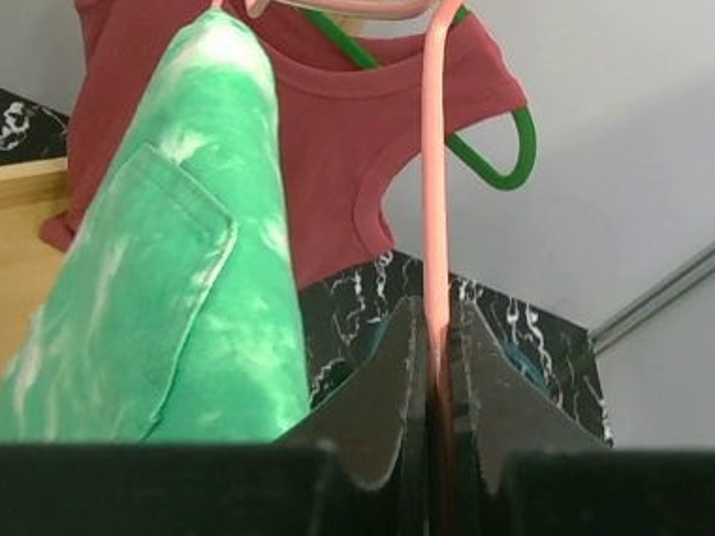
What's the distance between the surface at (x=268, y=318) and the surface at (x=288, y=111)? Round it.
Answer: about 0.37 metres
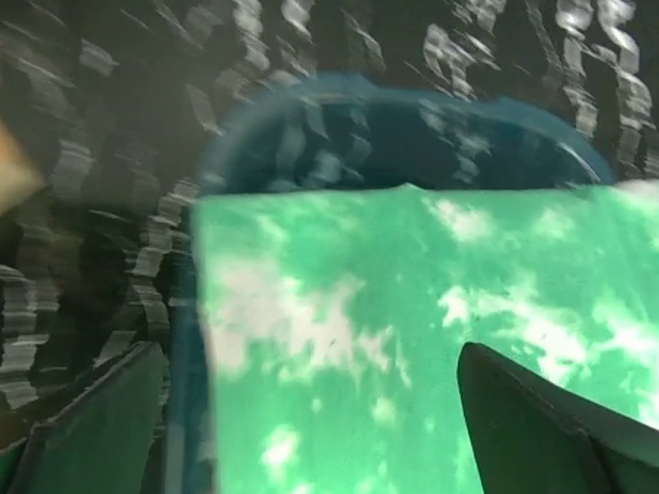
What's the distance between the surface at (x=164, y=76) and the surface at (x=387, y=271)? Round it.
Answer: about 0.23 metres
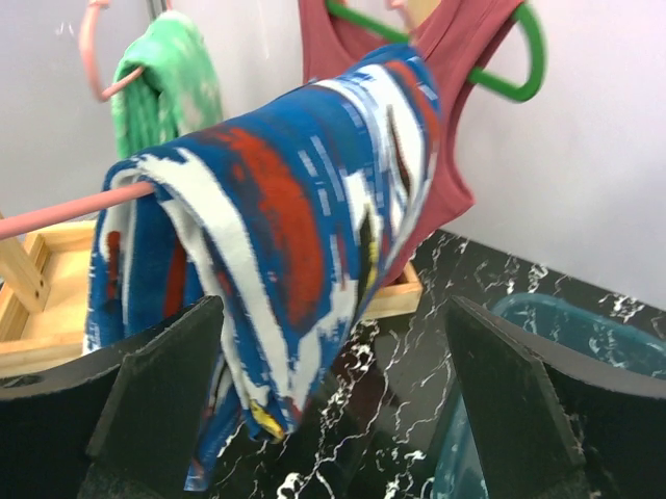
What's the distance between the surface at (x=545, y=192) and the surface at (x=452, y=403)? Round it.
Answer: about 0.36 metres
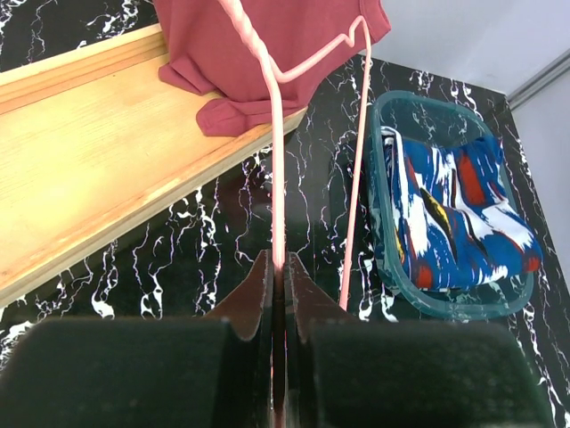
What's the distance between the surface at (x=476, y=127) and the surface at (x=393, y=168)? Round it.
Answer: about 0.23 metres
